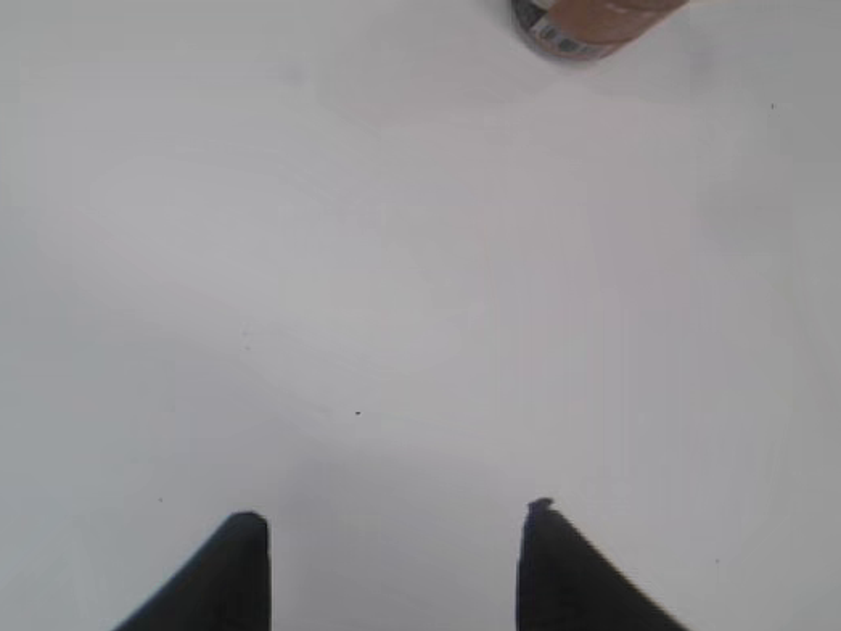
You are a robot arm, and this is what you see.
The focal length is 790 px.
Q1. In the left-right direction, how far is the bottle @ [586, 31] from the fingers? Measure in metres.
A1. Something like 0.067 m to the right.

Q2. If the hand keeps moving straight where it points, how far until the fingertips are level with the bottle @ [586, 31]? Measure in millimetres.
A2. About 195 mm along the axis.

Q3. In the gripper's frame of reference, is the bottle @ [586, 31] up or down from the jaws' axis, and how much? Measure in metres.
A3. It's 0.080 m up in the gripper's frame.

